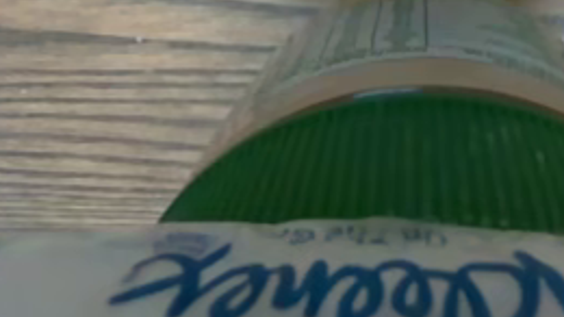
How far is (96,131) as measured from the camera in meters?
0.21

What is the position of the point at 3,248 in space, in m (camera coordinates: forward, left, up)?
(0.076, 0.026, -0.008)

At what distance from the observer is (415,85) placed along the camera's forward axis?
0.09 meters

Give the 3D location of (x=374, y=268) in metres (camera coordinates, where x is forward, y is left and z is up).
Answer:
(0.063, -0.008, -0.010)

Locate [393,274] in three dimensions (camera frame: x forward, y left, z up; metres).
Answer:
(0.062, -0.010, -0.010)

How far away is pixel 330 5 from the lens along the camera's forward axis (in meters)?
0.17

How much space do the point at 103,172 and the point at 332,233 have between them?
15.5cm

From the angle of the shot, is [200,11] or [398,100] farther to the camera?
[200,11]

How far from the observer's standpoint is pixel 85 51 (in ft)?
0.65

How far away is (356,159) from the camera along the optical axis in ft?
0.26

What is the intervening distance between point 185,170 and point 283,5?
0.06m

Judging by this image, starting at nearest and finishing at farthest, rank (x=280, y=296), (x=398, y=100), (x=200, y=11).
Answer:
(x=280, y=296) → (x=398, y=100) → (x=200, y=11)

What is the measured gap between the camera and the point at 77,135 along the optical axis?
0.21 m

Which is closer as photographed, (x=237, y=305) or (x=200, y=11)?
(x=237, y=305)

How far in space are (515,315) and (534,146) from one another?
0.091 feet

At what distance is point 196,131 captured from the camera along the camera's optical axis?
0.20 m

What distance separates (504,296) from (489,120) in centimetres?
2.8

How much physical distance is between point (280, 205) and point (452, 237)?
0.064ft

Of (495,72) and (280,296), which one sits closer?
(280,296)

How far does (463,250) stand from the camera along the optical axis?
6.4 centimetres

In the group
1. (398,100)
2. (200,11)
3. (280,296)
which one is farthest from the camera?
(200,11)

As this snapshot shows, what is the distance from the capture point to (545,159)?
0.08 metres
